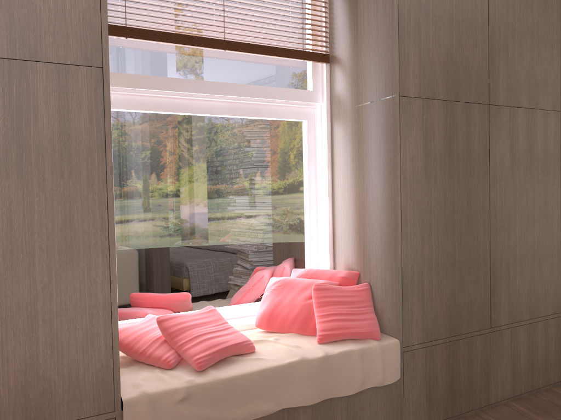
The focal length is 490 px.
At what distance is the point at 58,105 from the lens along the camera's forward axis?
1.76 meters

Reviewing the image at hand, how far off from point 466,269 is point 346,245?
2.27ft

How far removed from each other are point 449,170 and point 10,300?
7.18 ft

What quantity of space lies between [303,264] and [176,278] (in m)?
0.83

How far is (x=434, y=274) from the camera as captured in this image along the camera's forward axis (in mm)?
2651

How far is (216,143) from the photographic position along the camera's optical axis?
2806mm

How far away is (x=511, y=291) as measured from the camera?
2955 millimetres

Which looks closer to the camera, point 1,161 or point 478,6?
point 1,161

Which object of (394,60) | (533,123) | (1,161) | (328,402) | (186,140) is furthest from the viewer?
(533,123)

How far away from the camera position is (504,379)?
2942 millimetres

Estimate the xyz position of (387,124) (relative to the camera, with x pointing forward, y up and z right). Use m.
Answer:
(2.56, 0.45, 0.57)

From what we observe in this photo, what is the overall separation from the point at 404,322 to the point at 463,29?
165 centimetres

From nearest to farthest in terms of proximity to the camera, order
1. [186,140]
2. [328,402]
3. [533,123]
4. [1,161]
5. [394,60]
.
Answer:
[1,161] → [328,402] → [394,60] → [186,140] → [533,123]

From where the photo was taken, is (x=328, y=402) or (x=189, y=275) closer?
(x=328, y=402)

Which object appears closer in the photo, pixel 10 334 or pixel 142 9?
pixel 10 334

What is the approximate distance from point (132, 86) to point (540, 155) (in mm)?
2478

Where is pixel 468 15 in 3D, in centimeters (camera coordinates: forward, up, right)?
(273, 110, 106)

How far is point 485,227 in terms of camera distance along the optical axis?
284 centimetres

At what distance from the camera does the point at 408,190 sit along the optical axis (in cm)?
255

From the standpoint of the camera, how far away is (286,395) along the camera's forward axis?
2.21 m

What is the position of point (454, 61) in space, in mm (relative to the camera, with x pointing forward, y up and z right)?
(2690, 823, 963)

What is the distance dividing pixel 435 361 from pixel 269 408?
40.6 inches

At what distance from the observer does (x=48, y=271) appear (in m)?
1.76
